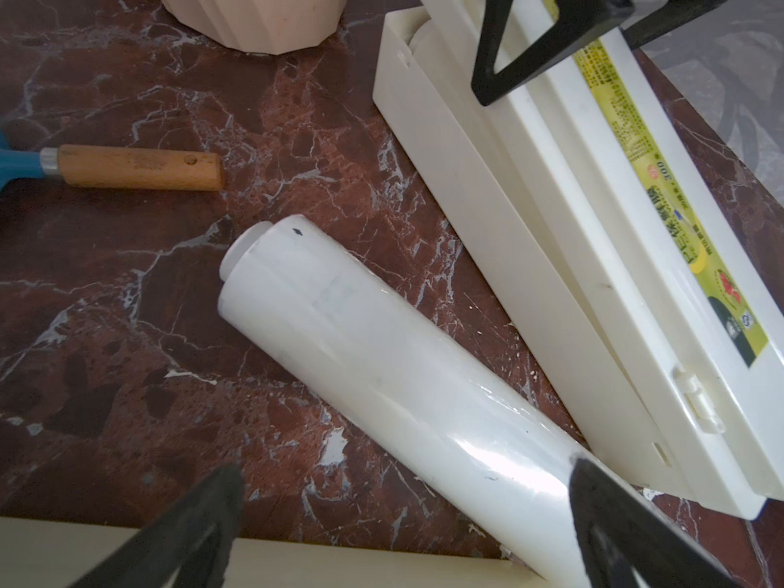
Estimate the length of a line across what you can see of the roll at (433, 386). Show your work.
Physical span ≈ 6.3 cm
Edge pixels: (384, 448), (464, 349)
Span in the image = √((464 - 384)² + (448 - 349)²) = 127 px
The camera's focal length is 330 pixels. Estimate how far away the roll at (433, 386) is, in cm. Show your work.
Depth = focal length · physical span / span in the image = 330 · 6.3 / 127 = 16.4 cm
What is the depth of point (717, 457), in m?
0.163
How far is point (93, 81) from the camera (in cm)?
22.3
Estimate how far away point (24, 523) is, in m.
0.151
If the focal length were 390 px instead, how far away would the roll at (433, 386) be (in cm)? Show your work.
Depth = focal length · physical span / span in the image = 390 · 6.3 / 127 = 19.3 cm
